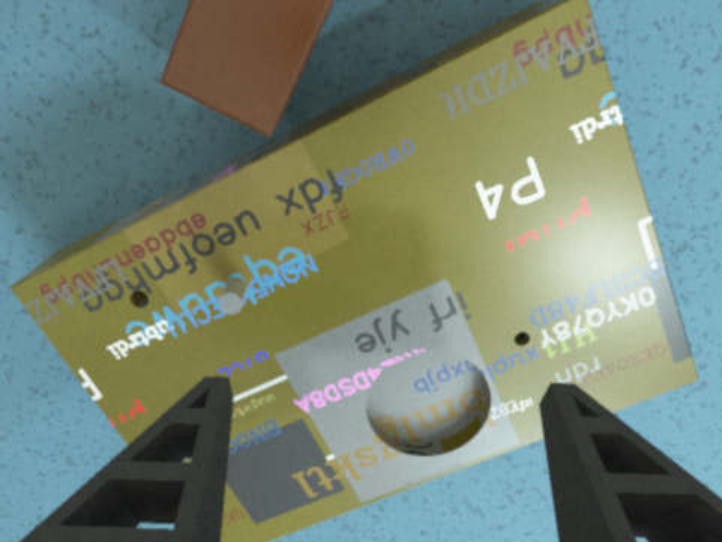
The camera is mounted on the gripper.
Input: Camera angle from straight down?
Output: 20°.
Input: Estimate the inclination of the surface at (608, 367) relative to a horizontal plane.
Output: 0°.
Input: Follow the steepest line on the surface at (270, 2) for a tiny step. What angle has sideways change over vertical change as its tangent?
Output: 90°.
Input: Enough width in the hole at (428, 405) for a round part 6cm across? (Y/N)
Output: N.
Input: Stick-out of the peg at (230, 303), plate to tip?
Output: 1cm.
